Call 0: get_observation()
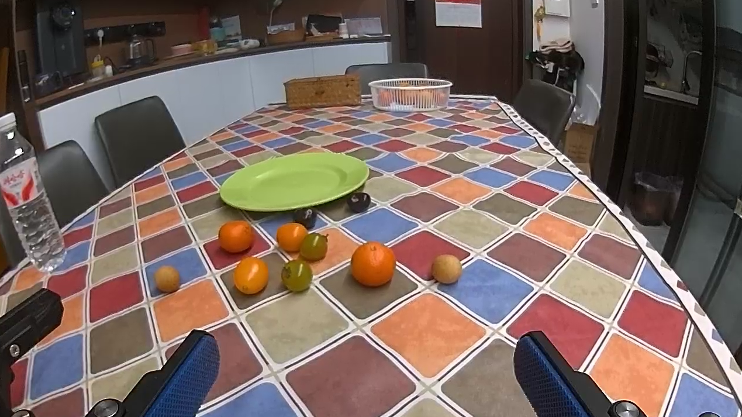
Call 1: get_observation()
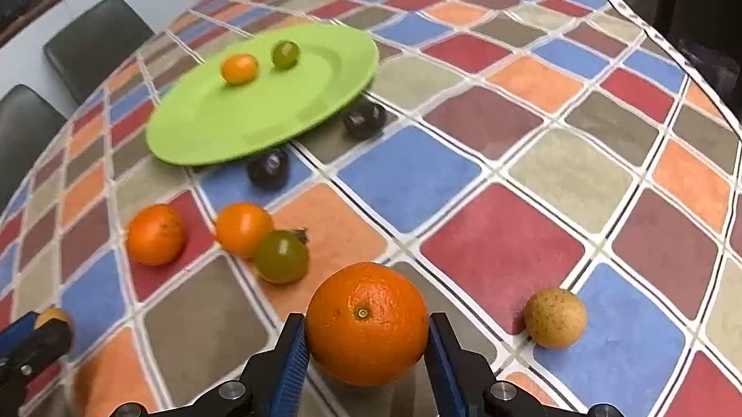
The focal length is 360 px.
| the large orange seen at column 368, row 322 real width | 3.8 cm |
